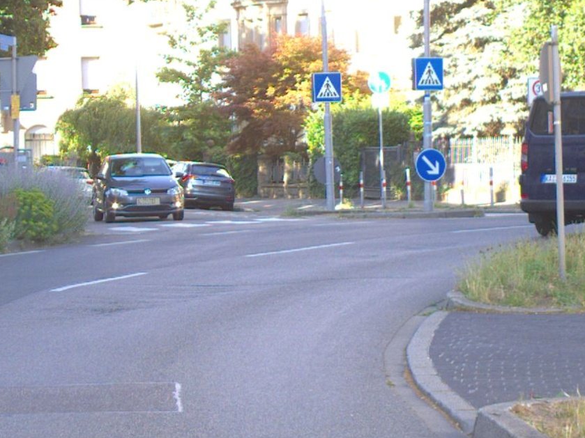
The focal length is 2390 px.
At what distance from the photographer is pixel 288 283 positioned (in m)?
25.1

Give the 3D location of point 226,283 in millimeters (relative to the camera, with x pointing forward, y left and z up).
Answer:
(25071, 693, -676)

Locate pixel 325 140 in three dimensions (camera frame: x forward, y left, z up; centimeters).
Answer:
(7881, -107, 258)

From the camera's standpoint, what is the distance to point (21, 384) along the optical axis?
51.5 feet

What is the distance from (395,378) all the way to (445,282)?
8.86m

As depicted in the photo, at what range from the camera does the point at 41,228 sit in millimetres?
34949

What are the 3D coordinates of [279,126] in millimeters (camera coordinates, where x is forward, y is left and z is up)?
(79133, 422, 3053)

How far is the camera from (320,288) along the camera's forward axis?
79.2 ft

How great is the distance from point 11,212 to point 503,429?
72.0 ft

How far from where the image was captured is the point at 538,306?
829 inches

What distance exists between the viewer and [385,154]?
70488mm

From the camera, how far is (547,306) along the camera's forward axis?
21042mm

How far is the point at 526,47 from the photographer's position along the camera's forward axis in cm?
5812

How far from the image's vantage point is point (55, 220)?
3529cm
